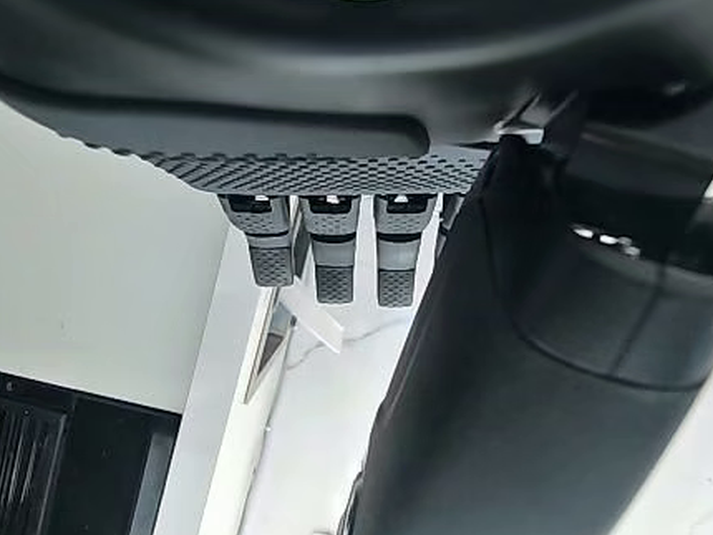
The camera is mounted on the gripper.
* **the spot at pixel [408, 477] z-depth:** 75 millimetres.
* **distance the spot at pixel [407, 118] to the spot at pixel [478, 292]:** 23 millimetres.
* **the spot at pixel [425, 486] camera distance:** 74 millimetres.
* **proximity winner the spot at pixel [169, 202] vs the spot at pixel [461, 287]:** The spot at pixel [461, 287].
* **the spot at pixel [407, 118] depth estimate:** 62 millimetres.
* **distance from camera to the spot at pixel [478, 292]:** 62 millimetres.
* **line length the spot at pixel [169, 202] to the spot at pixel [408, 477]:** 411 millimetres.
